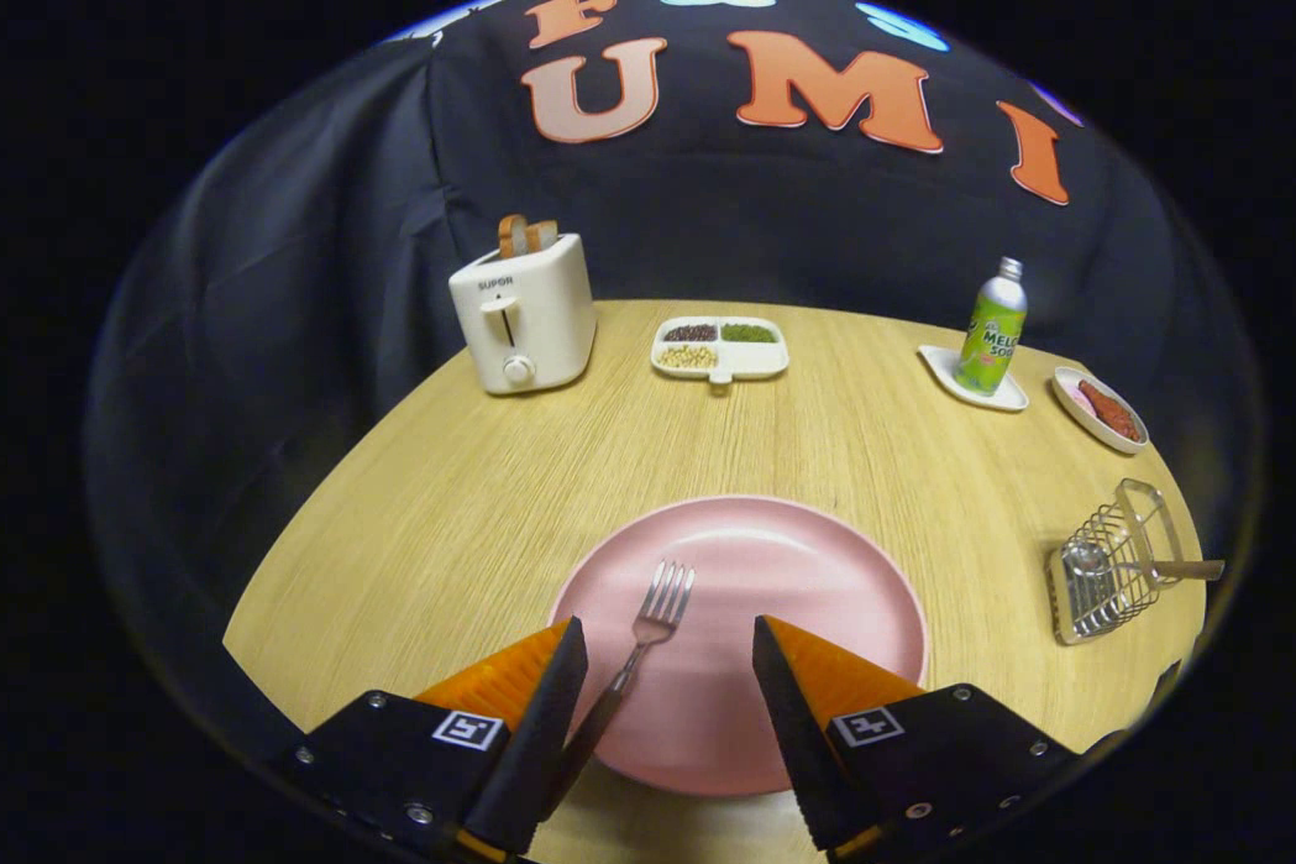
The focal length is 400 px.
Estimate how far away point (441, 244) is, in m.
0.697
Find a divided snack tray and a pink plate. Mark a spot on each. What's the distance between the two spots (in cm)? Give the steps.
Divided snack tray: at (722, 347), depth ≈ 47.0 cm
Pink plate: at (845, 581), depth ≈ 22.8 cm
Difference across the image ≈ 24.9 cm
Depth difference = 47.0 − 22.8 = 24.2 cm
Distance = √(difference across the image² + depth difference²) = √(24.9² + 24.2²) = 34.7 cm
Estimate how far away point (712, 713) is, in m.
0.174
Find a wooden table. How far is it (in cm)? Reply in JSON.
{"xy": [461, 495], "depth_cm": 32.0}
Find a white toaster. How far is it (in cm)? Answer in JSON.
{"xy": [524, 315], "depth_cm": 37.1}
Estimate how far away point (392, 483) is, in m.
0.337
